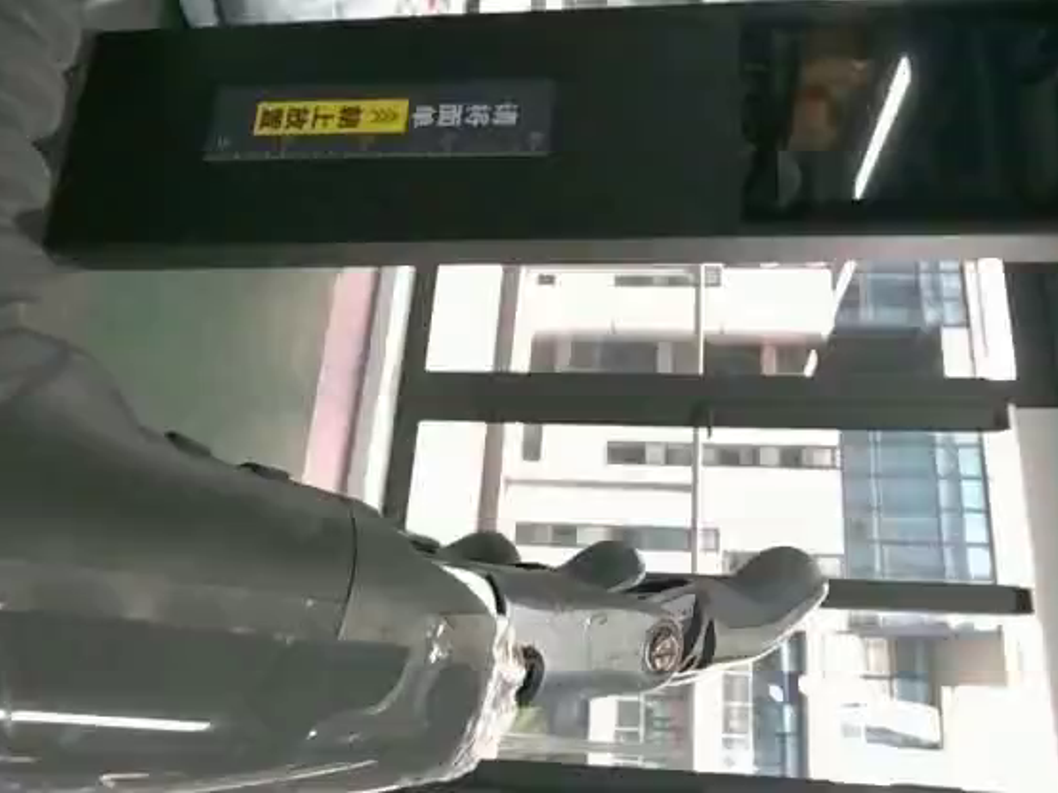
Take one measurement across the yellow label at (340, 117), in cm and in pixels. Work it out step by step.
True size ≈ 9.2 cm
Edges: (254, 120), (407, 115)
Size in pixels = √((407 − 254)² + (120 − 115)²) = 153 px
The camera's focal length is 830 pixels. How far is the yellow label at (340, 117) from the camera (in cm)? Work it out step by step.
Depth = focal length × true size ÷ size in pixels = 830 × 9.2 ÷ 153 = 49.9 cm
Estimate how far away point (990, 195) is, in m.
0.414
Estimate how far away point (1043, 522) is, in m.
2.467
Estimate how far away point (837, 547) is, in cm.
269.2
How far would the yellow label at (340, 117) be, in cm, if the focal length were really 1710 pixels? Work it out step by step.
Depth = focal length × true size ÷ size in pixels = 1710 × 9.2 ÷ 153 = 102.8 cm
